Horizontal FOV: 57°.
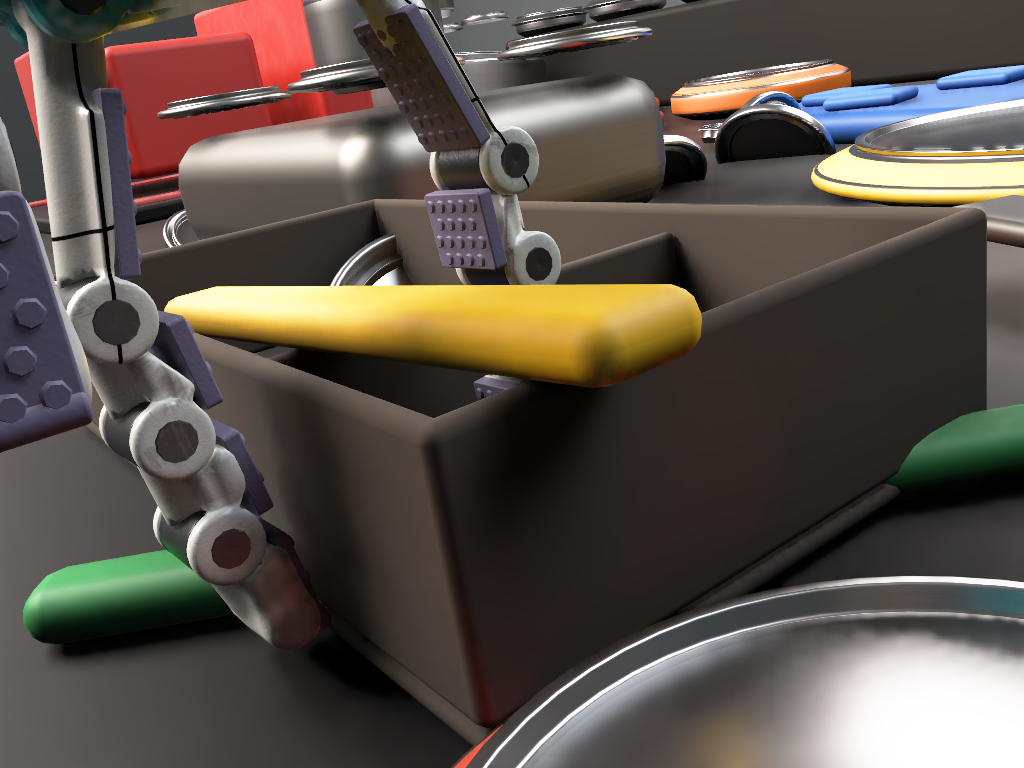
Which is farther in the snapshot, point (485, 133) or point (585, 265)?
point (585, 265)

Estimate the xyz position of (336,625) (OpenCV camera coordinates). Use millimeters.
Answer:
(-37, 51, 200)

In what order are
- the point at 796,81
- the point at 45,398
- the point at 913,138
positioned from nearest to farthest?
the point at 45,398 → the point at 913,138 → the point at 796,81

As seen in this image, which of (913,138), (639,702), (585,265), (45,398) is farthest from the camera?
(913,138)

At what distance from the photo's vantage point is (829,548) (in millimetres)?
211

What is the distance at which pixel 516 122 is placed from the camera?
1.936 feet

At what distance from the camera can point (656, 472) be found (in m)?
0.17

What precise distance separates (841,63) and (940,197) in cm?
116.3

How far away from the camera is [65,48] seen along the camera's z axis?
0.520 feet

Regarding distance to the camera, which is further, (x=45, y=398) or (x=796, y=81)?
(x=796, y=81)

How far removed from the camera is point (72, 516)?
302 millimetres

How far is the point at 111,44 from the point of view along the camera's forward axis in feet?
8.71

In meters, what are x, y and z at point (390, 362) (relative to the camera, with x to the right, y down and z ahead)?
(-0.032, -0.006, 0.245)

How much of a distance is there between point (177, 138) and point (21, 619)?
4.054 feet

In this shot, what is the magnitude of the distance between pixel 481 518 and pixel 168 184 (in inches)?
64.18

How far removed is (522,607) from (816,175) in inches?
20.21

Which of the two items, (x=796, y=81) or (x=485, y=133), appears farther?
(x=796, y=81)

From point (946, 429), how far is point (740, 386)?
0.07 metres

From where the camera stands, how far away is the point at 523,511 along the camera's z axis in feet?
0.50

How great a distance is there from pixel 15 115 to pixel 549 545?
2.84 meters

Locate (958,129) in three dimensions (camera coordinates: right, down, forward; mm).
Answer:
(286, -163, 605)

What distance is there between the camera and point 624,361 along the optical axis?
0.437 feet

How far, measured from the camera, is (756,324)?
179 mm
